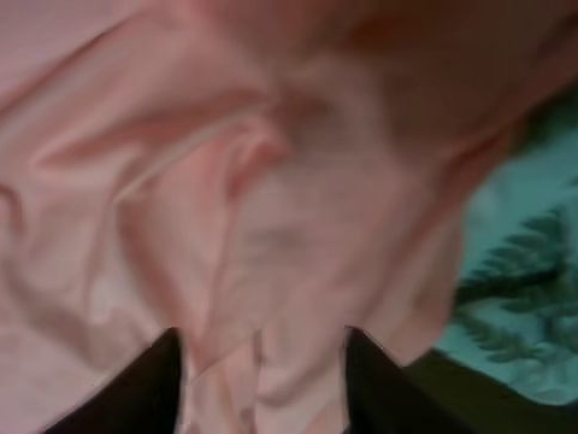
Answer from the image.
<question>Estimate depth: pixel (424, 217). Answer in a sentence.</question>
<answer>Pixel (424, 217) sits about 0.154 meters away.</answer>
<question>Range to pixel (416, 277)? Answer in a sentence.</question>
<answer>The camera is 0.162 meters from pixel (416, 277).</answer>
<question>Could you estimate how far pixel (104, 171) is from the camera? Tell me briefly.</question>
<answer>Looks like 0.155 meters.</answer>
<question>What is the distance between pixel (104, 171) and pixel (223, 64), measured point to point? Tell me briefly.</question>
<answer>roughly 0.065 meters</answer>
<question>depth of pixel (255, 164)
Tell me briefly.</question>
<answer>Looks like 0.150 meters.</answer>
